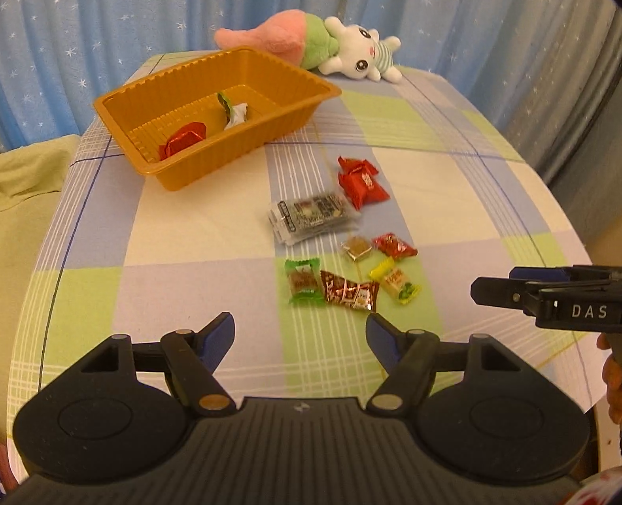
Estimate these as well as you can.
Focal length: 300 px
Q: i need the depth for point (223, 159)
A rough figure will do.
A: Close to 0.31 meters.
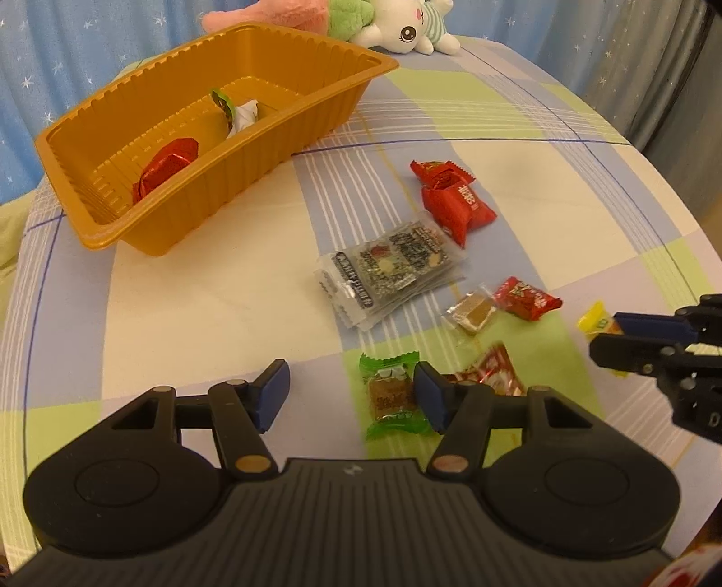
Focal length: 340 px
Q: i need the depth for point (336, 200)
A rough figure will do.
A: Close to 0.24 meters.
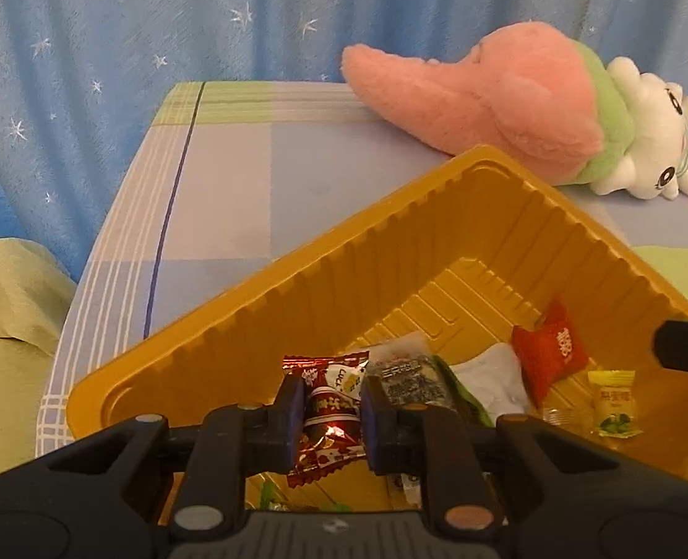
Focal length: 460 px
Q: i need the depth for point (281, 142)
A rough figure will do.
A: Close to 0.39 meters.
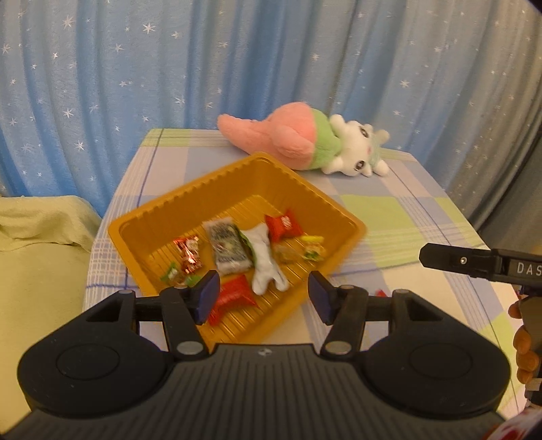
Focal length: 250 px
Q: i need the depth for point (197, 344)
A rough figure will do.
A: Close to 0.06 meters.
